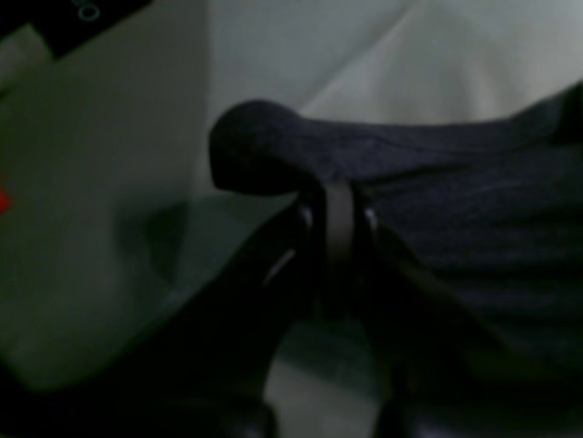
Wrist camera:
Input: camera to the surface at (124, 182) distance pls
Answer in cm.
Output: 17.2
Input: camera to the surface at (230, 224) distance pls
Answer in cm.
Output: 17.0
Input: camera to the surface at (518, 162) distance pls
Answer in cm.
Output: 18.1
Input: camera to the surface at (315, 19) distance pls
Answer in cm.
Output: 20.5
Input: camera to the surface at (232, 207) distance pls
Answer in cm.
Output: 17.2
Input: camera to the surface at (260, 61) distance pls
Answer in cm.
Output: 19.5
